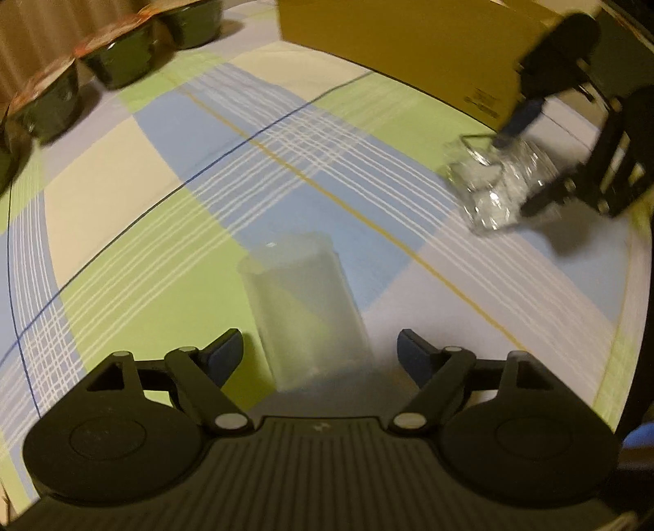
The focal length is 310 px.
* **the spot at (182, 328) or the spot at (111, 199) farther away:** The spot at (111, 199)
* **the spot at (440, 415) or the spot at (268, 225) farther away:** The spot at (268, 225)
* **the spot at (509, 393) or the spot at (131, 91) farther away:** The spot at (131, 91)
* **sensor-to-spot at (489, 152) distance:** 7.4 inches
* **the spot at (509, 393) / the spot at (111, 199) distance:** 11.6 inches
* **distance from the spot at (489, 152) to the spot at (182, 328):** 9.4 inches
